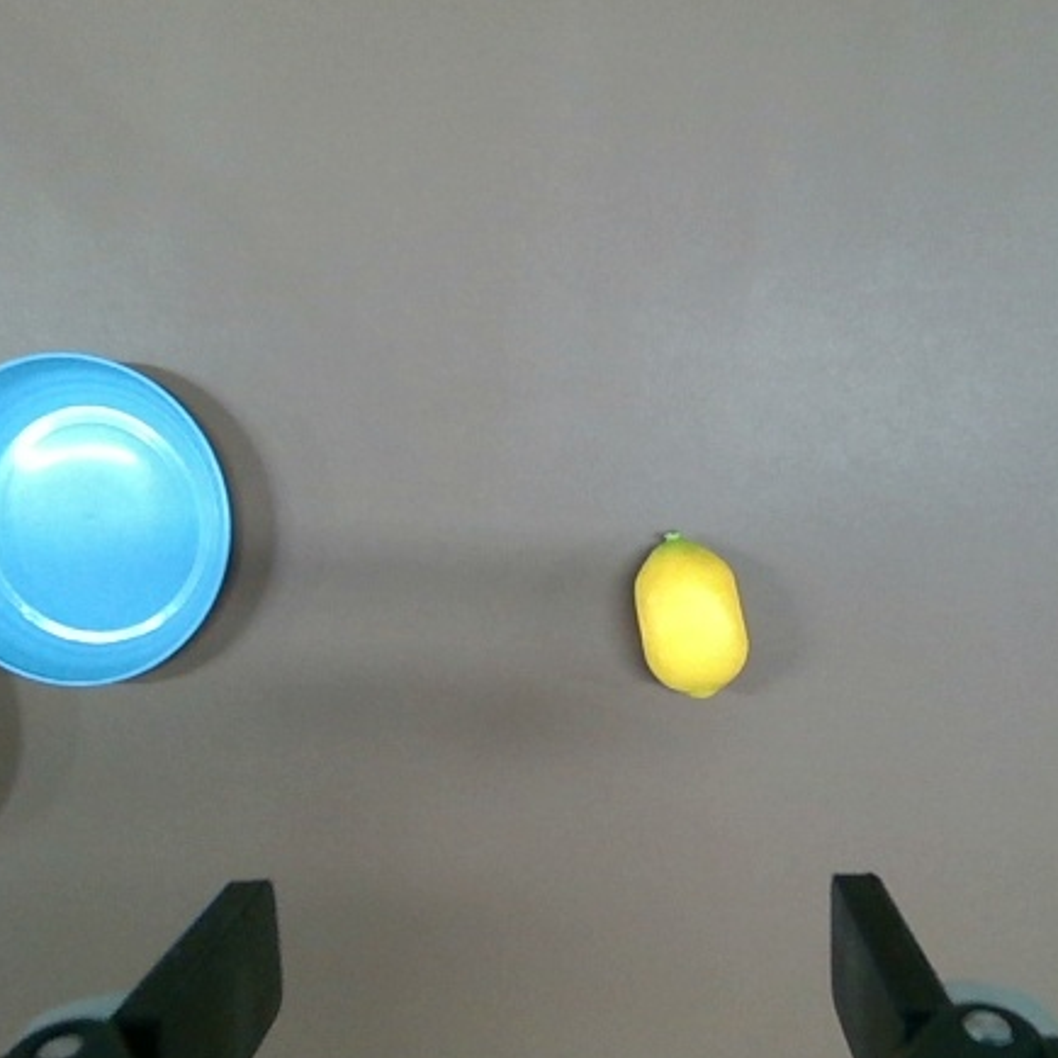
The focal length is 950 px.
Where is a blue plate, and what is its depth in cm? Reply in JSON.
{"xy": [69, 499], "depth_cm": 56.5}
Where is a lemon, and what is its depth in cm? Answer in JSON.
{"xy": [687, 584], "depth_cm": 49.8}
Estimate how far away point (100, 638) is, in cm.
56.7
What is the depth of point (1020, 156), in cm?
52.2
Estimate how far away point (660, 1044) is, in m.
0.582
